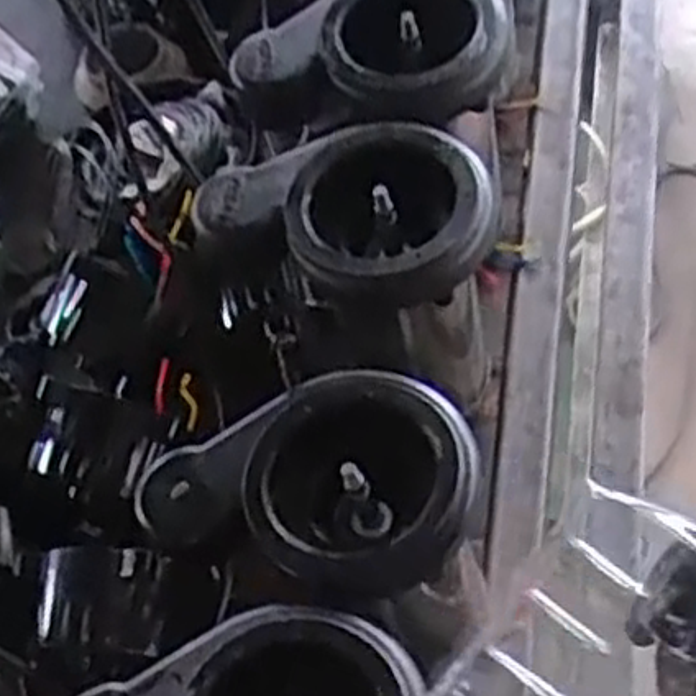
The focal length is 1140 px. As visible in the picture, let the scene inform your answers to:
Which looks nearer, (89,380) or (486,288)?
(89,380)

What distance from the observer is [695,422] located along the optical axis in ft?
5.871

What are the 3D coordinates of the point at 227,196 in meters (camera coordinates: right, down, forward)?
(-0.068, -0.086, 0.693)

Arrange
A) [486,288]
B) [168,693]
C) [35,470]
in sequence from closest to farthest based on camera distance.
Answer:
[168,693] → [35,470] → [486,288]

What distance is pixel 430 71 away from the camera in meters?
0.715

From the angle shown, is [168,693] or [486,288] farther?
[486,288]

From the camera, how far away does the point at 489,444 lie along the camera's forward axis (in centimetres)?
75.1

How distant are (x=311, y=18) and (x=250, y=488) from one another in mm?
337

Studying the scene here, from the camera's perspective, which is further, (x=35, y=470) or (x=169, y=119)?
(x=169, y=119)

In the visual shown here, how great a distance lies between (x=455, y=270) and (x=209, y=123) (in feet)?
1.150

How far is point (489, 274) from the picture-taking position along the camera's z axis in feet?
2.866

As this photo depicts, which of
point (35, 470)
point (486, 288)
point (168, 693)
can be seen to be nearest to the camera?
point (168, 693)

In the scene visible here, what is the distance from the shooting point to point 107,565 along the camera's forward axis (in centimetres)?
66.9

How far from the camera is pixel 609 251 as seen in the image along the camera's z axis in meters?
0.853

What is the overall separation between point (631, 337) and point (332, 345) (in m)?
0.225

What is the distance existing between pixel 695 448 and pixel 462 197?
1.245 metres

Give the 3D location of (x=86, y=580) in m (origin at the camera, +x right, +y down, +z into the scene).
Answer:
(-0.152, 0.136, 0.671)

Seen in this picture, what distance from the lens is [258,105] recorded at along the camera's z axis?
0.764 m

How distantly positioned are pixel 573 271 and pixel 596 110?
14.41 inches

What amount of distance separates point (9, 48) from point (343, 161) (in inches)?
17.80

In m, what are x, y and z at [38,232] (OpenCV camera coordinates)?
(-0.247, -0.090, 0.974)

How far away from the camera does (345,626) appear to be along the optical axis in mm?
528

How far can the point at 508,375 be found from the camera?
817mm
